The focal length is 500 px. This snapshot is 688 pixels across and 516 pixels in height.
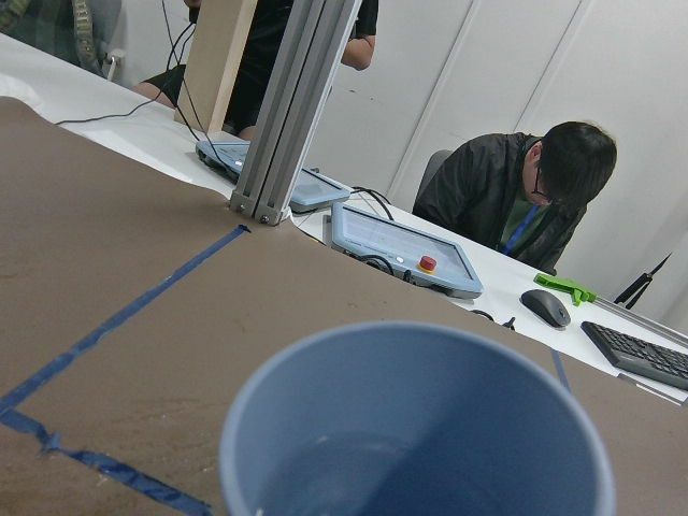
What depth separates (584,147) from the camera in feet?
4.098

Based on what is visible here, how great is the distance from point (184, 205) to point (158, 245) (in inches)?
4.28

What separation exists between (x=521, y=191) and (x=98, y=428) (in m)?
1.339

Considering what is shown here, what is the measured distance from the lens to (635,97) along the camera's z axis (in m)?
2.176

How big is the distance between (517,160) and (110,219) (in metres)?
1.207

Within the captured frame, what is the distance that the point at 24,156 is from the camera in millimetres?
533

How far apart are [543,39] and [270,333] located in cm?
222.6

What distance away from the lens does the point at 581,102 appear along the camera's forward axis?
7.302ft

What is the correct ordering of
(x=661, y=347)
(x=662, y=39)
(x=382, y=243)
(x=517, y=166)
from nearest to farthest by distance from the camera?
(x=382, y=243) → (x=661, y=347) → (x=517, y=166) → (x=662, y=39)

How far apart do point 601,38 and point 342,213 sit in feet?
5.930

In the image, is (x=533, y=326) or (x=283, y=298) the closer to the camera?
(x=283, y=298)

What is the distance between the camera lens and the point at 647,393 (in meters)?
0.603

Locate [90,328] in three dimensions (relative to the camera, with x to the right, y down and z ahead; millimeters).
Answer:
(-176, 50, 343)

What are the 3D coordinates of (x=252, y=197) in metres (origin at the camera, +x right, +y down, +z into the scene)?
(-0.110, -0.070, 0.589)

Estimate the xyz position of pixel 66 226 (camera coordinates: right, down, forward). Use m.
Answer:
(-0.249, -0.027, 0.444)

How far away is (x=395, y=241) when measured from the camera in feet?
3.177

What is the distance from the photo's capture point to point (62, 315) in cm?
34.4

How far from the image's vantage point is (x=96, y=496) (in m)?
0.243

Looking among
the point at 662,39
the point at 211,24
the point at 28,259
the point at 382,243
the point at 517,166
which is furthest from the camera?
the point at 662,39

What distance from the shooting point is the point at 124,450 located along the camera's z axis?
271mm

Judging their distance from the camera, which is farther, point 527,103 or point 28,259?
point 527,103

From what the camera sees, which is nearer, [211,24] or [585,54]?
[211,24]

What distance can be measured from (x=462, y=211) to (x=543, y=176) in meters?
0.244
